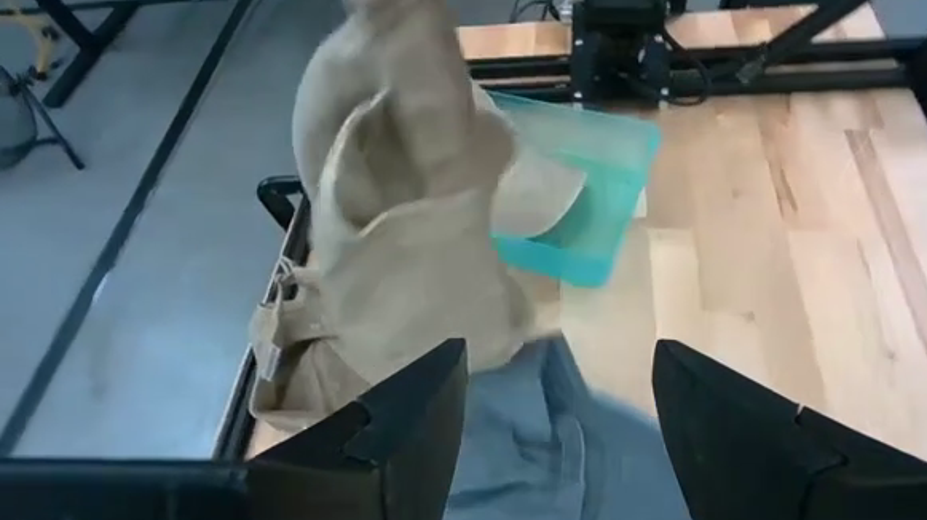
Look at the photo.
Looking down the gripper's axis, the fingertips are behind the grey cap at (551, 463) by 21.2 centimetres.
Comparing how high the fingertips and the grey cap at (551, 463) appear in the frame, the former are higher.
